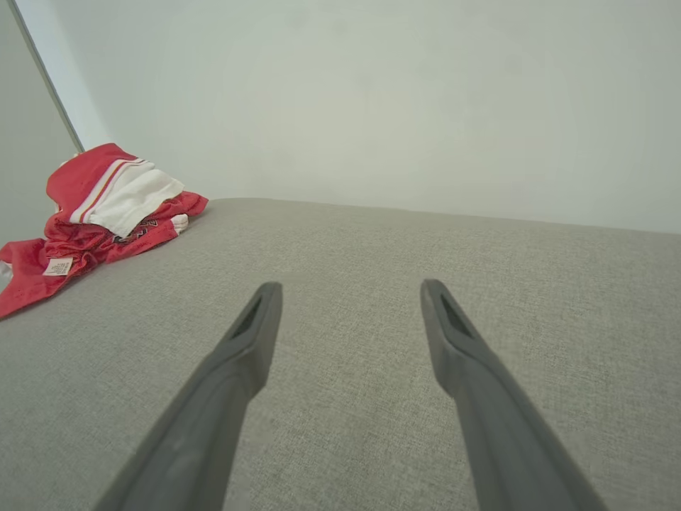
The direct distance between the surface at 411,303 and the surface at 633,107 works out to 403 millimeters.
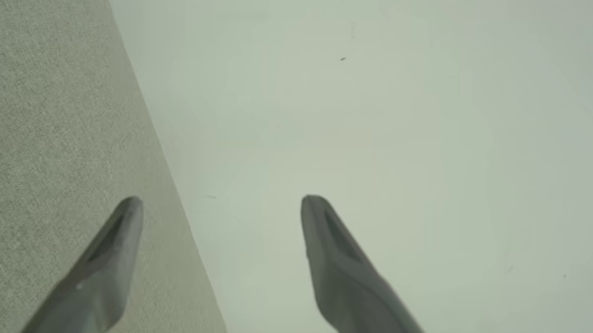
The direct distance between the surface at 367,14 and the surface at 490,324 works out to 641 millimeters.
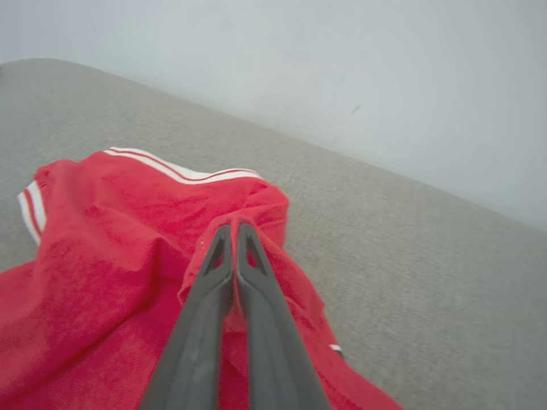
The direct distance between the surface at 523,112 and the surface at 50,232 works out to 509 millimeters.
